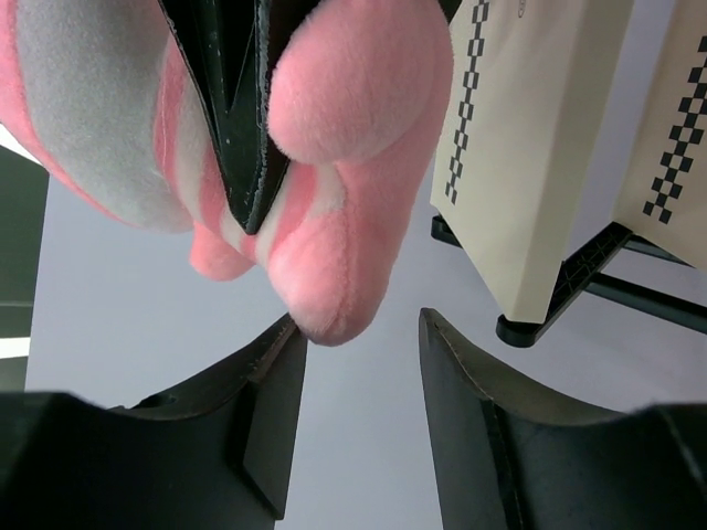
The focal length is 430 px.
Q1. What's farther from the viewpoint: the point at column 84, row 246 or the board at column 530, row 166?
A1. The point at column 84, row 246.

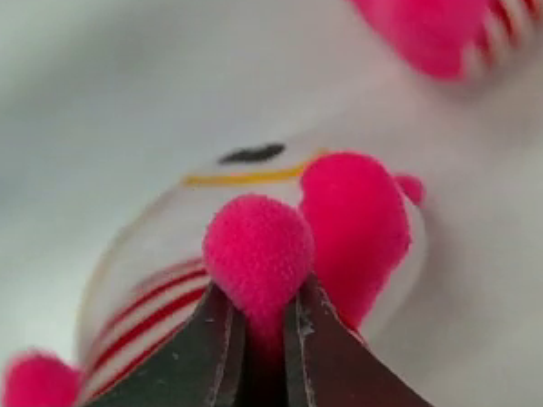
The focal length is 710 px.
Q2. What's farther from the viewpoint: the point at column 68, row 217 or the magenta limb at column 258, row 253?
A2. The point at column 68, row 217.

